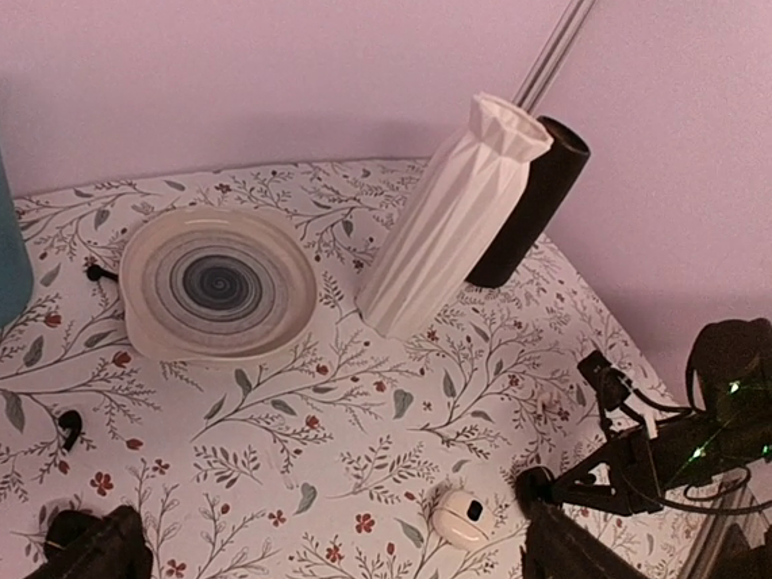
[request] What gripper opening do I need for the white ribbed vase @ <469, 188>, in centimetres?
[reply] 7.5 centimetres.
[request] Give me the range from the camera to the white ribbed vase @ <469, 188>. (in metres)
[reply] 0.324 metres.
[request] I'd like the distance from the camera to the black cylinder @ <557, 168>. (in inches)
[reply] 16.9 inches.
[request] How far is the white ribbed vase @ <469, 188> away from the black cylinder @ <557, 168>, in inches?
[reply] 7.0 inches.
